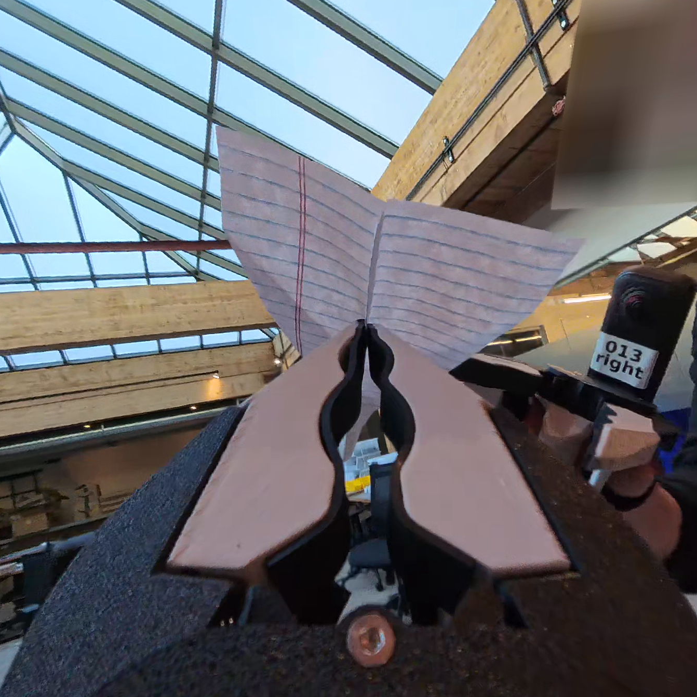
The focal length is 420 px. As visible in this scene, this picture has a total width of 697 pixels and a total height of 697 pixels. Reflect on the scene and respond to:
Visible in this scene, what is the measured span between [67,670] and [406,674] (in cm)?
4.2

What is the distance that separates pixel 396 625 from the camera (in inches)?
2.08

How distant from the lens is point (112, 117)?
5.26 metres

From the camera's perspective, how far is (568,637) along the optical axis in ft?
0.17

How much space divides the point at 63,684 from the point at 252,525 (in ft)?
0.09

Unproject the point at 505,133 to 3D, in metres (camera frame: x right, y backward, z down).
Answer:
(1.152, -3.070, -1.552)

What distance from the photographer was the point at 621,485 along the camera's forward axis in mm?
240

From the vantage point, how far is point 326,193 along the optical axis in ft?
0.40

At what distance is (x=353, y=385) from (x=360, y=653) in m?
0.07

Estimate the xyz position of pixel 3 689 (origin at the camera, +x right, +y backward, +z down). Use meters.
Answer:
(-0.042, -0.051, 0.042)

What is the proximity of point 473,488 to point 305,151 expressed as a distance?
5.47 meters

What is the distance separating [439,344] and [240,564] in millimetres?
103

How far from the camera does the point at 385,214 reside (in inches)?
4.85

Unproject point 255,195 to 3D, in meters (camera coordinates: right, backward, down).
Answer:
(-0.027, -0.129, -0.045)

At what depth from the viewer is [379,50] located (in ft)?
12.16

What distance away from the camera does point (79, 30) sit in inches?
176.58

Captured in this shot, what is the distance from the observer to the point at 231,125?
4903 mm
